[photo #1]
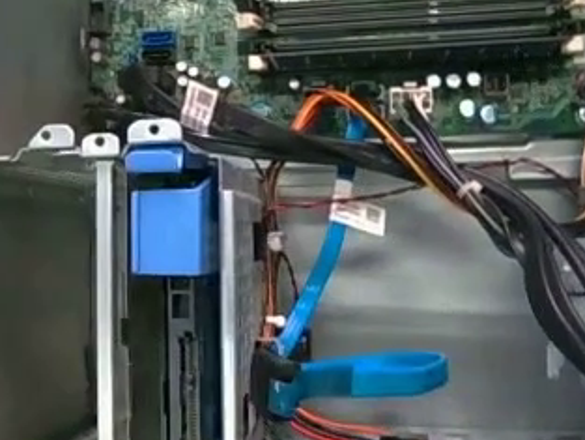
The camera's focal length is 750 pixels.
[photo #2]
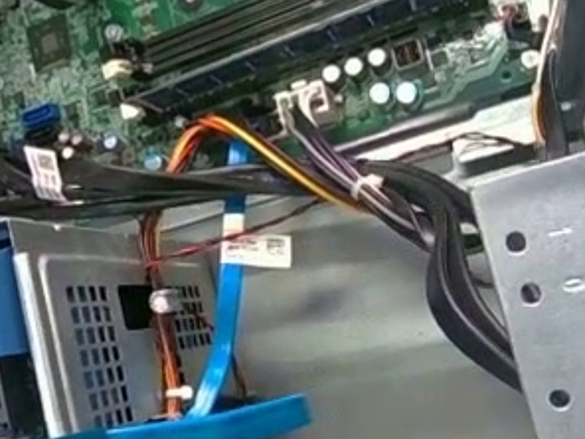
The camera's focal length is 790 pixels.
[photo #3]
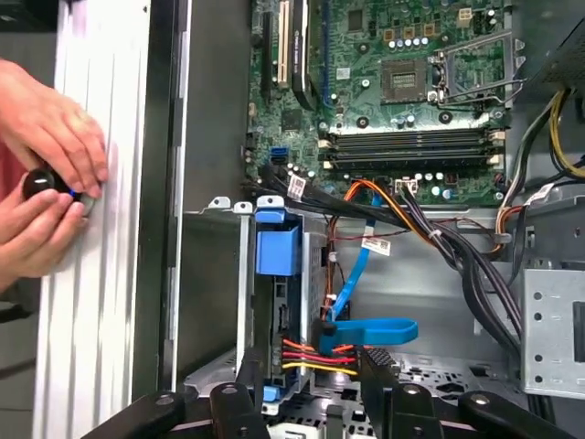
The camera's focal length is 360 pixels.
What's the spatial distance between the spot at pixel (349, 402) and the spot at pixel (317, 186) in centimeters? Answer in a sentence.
In the real scene, the spot at pixel (349, 402) and the spot at pixel (317, 186) are separated by 19.8 cm, point to point.
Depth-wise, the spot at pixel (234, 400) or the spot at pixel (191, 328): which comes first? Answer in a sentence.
Between the spot at pixel (234, 400) and the spot at pixel (191, 328), the one that comes first in depth is the spot at pixel (234, 400).
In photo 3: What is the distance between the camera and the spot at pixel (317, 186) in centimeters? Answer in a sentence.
In camera coordinates, the spot at pixel (317, 186) has a depth of 35.9 cm.
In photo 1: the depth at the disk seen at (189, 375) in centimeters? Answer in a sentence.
As far as I can tell, the disk seen at (189, 375) is 22.8 cm from the camera.
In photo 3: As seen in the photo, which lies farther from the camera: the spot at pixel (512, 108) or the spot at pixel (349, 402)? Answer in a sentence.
From the camera's viewpoint, the farther of the spot at pixel (512, 108) and the spot at pixel (349, 402) is the spot at pixel (512, 108).
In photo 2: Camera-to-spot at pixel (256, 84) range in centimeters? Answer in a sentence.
The spot at pixel (256, 84) sits 31.9 cm from the camera.
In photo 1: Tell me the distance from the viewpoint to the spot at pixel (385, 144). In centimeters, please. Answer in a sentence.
The spot at pixel (385, 144) has a depth from the camera of 31.6 cm.
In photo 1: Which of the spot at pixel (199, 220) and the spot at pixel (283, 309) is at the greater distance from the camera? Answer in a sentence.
Comparing the spot at pixel (283, 309) and the spot at pixel (199, 220), the more distant object is the spot at pixel (283, 309).
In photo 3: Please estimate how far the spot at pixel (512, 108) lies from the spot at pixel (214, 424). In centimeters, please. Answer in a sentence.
The distance separating the spot at pixel (512, 108) and the spot at pixel (214, 424) is roughly 35.5 cm.
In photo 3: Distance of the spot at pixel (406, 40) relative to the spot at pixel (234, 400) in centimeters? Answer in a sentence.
The direct distance between the spot at pixel (234, 400) and the spot at pixel (406, 40) works out to 35.1 cm.
